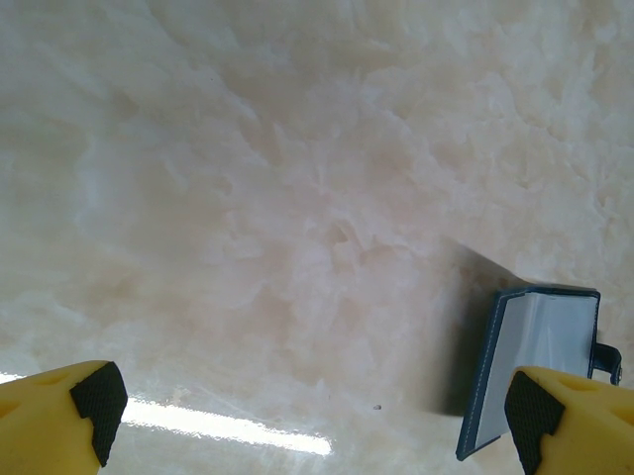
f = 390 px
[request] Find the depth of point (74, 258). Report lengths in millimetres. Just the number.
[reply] 169
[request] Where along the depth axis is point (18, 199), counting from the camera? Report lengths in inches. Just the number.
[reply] 6.3
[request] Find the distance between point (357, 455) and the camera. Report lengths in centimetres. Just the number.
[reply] 23.5
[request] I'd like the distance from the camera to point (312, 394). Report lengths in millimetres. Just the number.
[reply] 219
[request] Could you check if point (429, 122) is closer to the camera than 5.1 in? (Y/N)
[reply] N.
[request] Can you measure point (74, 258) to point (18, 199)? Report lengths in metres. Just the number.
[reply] 0.032
